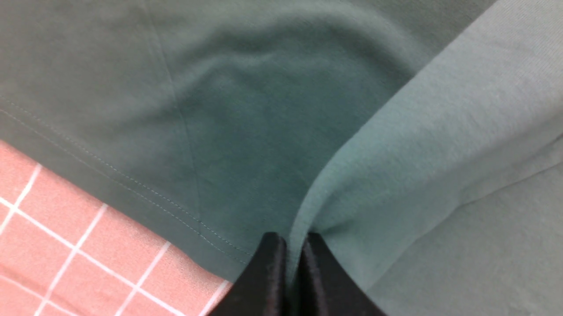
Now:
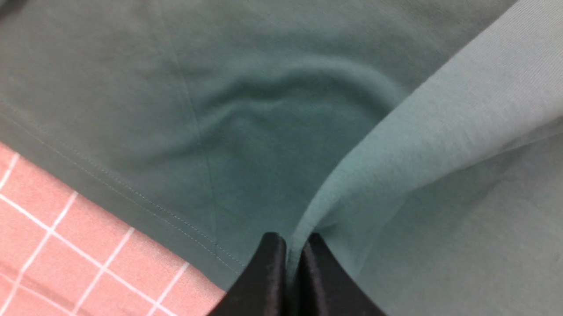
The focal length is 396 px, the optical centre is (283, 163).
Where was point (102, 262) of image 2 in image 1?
[73, 242]
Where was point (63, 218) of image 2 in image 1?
[28, 194]
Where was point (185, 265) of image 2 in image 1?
[167, 245]
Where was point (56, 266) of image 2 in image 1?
[23, 247]
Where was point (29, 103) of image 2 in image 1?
out of view
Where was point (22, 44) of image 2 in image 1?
out of view
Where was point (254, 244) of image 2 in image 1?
[242, 220]
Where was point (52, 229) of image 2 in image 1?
[15, 206]
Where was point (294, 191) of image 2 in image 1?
[287, 160]
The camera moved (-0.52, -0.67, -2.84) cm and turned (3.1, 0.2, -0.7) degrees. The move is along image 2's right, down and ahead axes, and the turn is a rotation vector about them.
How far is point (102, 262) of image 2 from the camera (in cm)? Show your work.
In image 1: (73, 242)
Lens distortion: small
Corrected for the turn = (73, 242) rotated by (-3.1, -0.2, 0.7) degrees = (68, 262)
Parallax in x = 68 − 102 = -34 px
Pixels from centre = 68 − 283 = -215 px
Depth = (focal length × move right − pixels from centre × move ahead) ÷ parallax = (396 × (-0.52) − (-215) × (-2.84)) ÷ (-34) = (-205.92 − 610.6) ÷ (-34) = -816.52 ÷ (-34) = 24.0 cm
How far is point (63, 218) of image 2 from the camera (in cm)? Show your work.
In image 1: (28, 194)
Lens distortion: small
Corrected for the turn = (28, 194) rotated by (-3.1, -0.2, 0.7) degrees = (24, 213)
Parallax in x = 24 − 63 = -39 px
Pixels from centre = 24 − 283 = -259 px
Depth = (focal length × move right − pixels from centre × move ahead) ÷ parallax = (396 × (-0.52) − (-259) × (-2.84)) ÷ (-39) = (-205.92 − 735.56) ÷ (-39) = -941.48 ÷ (-39) = 24.1 cm
